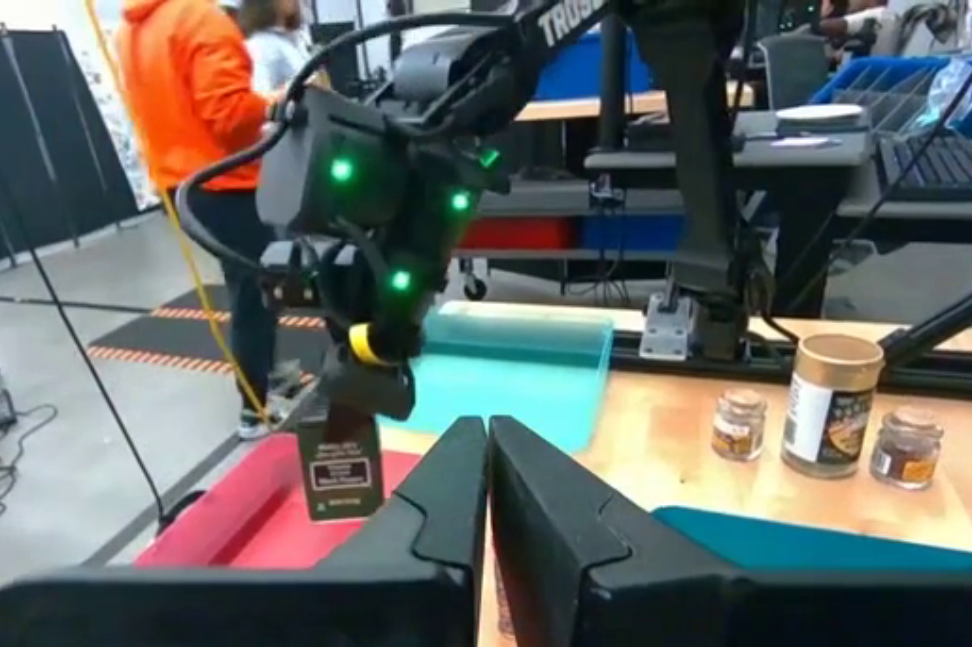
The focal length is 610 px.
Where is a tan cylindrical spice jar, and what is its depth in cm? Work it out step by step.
Location: (838, 359)
Edges: (811, 474), (845, 336)
Size in pixels = sqrt((845 - 811)^2 + (474 - 336)^2) = 142 px
Real size: about 11.8 cm
Distance from the camera = focal length * real size / size in pixels = 610 * 11.8 / 142 = 50.7 cm
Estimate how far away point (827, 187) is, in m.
1.008
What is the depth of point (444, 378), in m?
0.742
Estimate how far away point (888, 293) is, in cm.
257.8
